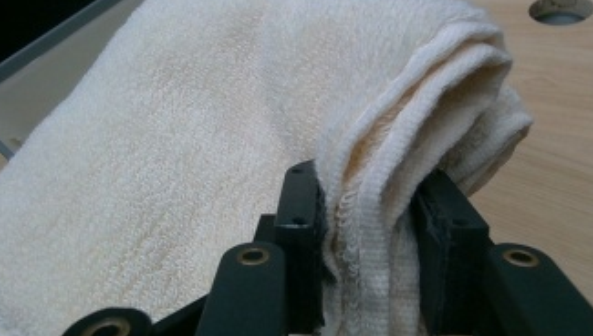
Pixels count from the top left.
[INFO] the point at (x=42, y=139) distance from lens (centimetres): 13
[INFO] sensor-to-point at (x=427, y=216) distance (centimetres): 8
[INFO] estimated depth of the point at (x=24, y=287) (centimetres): 10
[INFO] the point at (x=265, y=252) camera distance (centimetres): 7
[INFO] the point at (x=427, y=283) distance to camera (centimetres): 8
